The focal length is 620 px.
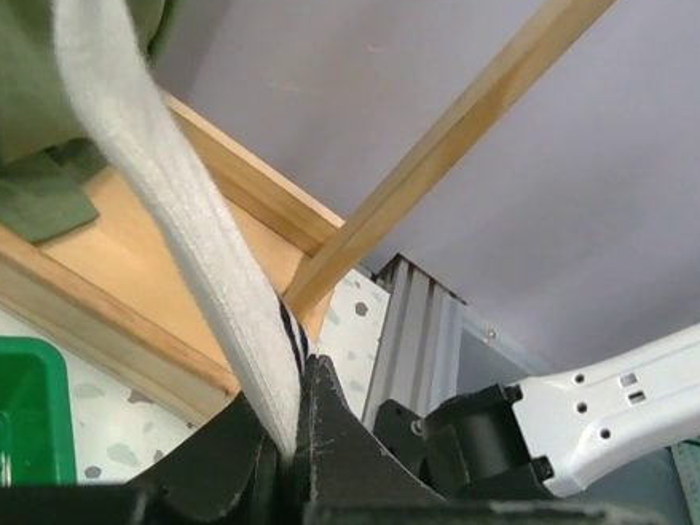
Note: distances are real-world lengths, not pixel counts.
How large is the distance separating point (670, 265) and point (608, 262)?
59 mm

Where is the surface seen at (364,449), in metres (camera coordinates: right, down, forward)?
(0.002, 0.026, 0.088)

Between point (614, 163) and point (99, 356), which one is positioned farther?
point (614, 163)

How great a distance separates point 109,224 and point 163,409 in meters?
0.153

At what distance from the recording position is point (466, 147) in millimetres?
365

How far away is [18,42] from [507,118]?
40.5 cm

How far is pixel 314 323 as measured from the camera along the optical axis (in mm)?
474

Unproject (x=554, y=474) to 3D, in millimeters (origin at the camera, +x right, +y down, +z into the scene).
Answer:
(114, 119, 349)

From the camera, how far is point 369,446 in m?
0.089

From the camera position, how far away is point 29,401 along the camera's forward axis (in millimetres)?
332

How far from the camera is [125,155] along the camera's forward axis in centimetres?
6.9

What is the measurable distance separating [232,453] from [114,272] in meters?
0.399

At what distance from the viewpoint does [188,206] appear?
77 millimetres

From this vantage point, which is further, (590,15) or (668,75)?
(668,75)

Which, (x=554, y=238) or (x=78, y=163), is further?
(x=554, y=238)

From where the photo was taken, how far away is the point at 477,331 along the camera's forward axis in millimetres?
693

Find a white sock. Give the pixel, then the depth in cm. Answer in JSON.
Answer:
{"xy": [157, 195], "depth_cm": 7.3}

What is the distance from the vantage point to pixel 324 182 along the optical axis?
657 millimetres
